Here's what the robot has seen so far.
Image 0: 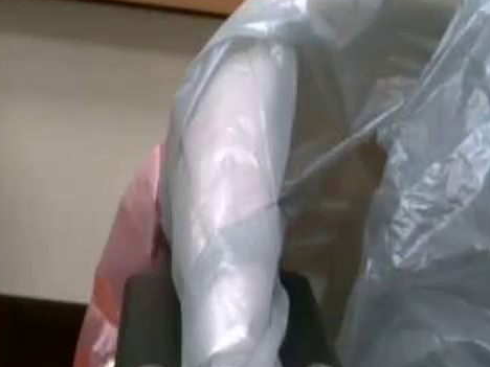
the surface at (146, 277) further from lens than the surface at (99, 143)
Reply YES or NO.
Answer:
NO
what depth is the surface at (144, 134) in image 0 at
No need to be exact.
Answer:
The surface at (144, 134) in image 0 sits about 29 cm away.
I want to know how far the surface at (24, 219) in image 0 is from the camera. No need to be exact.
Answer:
Looks like 30 cm.
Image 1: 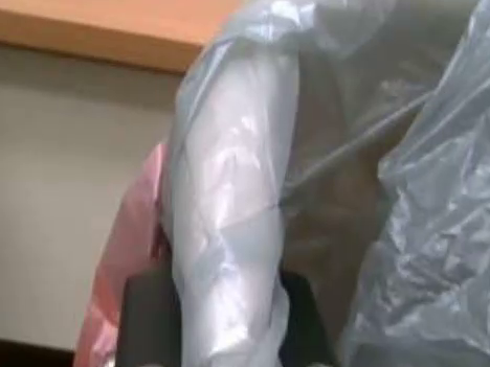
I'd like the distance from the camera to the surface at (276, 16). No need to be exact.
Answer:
About 12 cm from the camera.
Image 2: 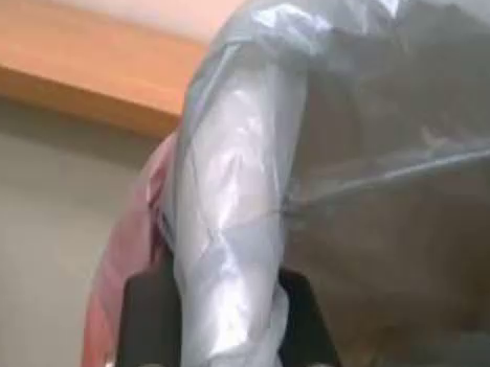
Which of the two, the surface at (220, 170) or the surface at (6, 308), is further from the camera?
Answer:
Farther: the surface at (6, 308)
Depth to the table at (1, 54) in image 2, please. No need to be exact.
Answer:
That's 27 cm.
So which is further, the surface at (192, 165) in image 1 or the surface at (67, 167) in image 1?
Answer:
The surface at (67, 167) in image 1, I'd say.
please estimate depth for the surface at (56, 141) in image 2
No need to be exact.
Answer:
It's 28 cm away.
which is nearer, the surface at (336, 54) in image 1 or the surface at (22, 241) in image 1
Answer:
That's the surface at (336, 54) in image 1.
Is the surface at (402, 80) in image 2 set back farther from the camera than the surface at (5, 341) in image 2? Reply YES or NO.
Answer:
NO
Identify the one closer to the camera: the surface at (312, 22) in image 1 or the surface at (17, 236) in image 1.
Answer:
The surface at (312, 22) in image 1 sits closer.
